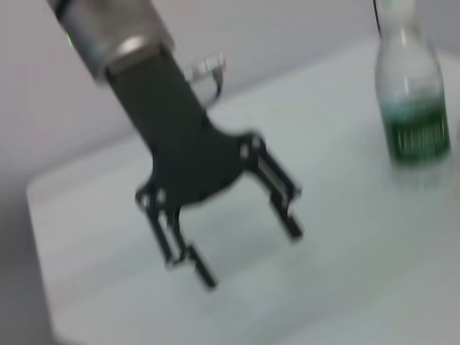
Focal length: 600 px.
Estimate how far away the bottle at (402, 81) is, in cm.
52.8
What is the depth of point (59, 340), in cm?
54.4
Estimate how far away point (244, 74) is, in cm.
94.6
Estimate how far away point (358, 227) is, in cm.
56.1
